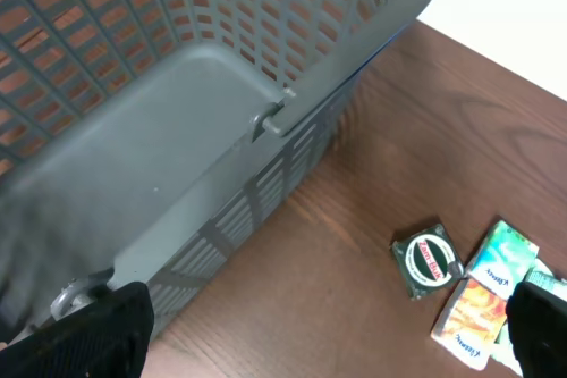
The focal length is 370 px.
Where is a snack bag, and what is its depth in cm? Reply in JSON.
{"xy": [466, 328], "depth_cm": 37.2}
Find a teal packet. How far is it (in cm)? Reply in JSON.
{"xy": [499, 266], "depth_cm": 39.7}
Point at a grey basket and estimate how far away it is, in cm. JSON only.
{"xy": [202, 60], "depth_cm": 46.8}
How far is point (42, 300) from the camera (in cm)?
35.4
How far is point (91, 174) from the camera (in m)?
0.401
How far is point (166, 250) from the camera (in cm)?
14.1
